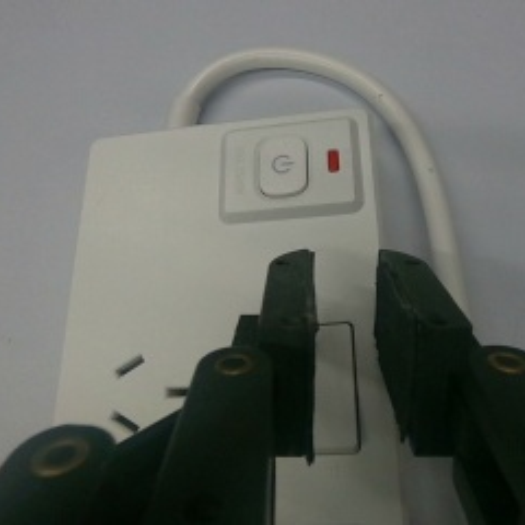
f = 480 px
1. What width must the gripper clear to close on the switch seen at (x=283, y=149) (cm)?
The true width of the switch seen at (x=283, y=149) is 1.3 cm.
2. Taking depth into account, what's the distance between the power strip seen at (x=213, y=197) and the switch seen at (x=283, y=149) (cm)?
Measured point to point, the power strip seen at (x=213, y=197) and the switch seen at (x=283, y=149) are 2.3 cm apart.
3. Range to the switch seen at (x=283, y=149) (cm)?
Looking through the camera, the switch seen at (x=283, y=149) is about 13.1 cm away.
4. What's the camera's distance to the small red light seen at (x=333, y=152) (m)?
The small red light seen at (x=333, y=152) has a depth from the camera of 0.129 m.
